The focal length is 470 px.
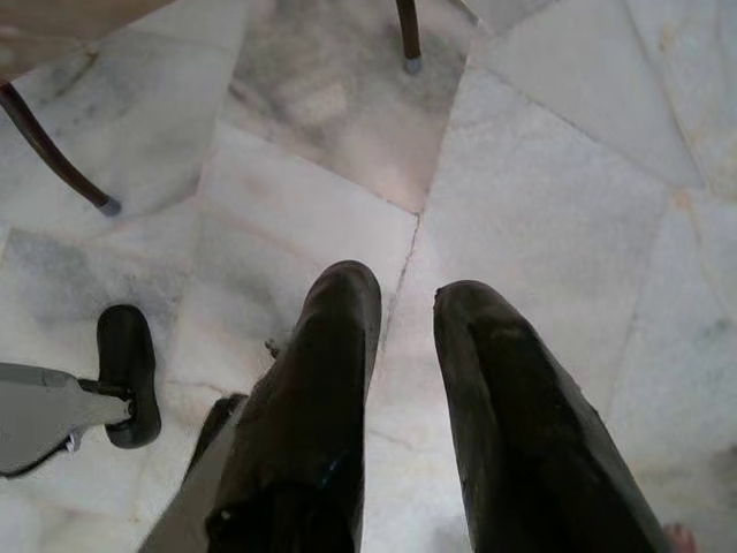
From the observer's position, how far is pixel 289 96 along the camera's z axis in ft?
2.132

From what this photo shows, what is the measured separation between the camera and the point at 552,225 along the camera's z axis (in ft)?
2.117

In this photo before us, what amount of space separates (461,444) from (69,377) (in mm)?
508

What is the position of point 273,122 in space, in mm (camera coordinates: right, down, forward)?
(-128, -208, 649)

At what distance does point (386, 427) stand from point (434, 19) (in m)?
0.574

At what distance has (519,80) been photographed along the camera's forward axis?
65.1 centimetres

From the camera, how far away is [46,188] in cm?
65.1

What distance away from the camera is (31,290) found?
2.131 feet

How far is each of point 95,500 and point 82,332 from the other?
235 mm

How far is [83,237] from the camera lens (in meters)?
0.648

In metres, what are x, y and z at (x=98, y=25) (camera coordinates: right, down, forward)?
(-0.230, -0.212, 0.401)

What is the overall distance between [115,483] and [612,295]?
739 mm

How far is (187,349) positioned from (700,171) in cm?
76.1

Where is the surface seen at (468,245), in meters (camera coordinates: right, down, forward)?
(0.142, -0.036, 0.642)

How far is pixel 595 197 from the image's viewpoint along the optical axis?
64.7cm

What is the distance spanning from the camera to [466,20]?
65.3 cm

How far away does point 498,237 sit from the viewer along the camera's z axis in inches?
25.33

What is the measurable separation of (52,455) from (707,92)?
91.7 centimetres
